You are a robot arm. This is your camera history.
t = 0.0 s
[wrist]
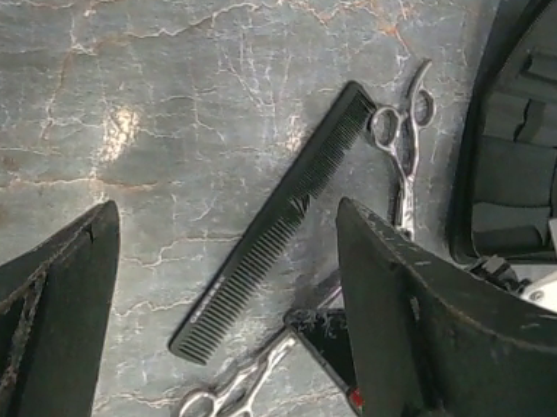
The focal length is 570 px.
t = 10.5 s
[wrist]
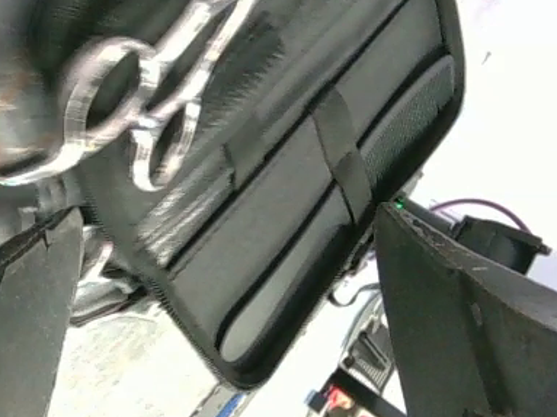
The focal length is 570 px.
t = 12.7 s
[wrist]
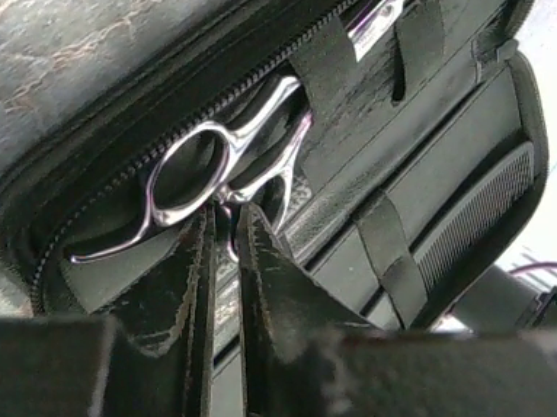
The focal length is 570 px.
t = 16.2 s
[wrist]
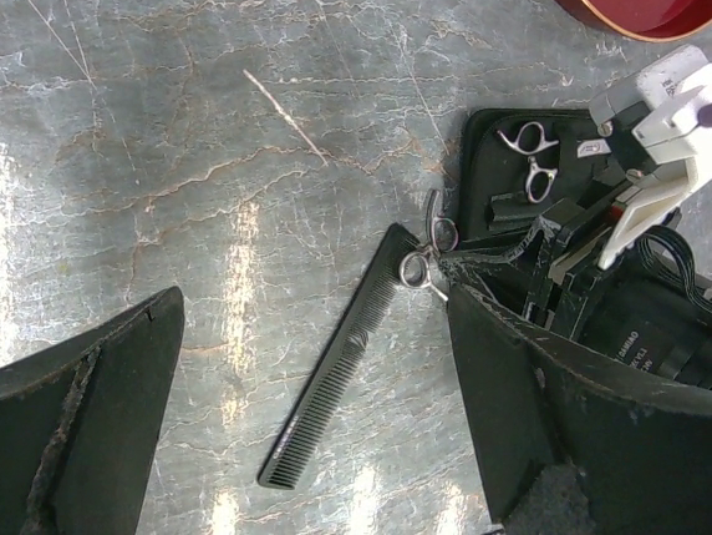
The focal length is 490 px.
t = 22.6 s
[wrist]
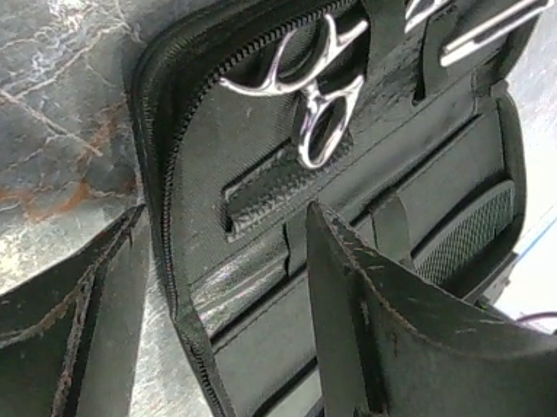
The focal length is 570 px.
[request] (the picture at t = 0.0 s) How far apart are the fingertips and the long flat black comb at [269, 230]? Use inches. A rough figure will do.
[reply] approximately 7 in
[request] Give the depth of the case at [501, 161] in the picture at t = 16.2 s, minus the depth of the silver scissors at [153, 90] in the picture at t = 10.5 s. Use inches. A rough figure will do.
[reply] 7 in
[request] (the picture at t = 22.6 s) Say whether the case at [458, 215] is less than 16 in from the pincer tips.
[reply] yes
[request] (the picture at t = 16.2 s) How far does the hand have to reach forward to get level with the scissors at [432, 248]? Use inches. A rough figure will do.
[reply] approximately 5 in
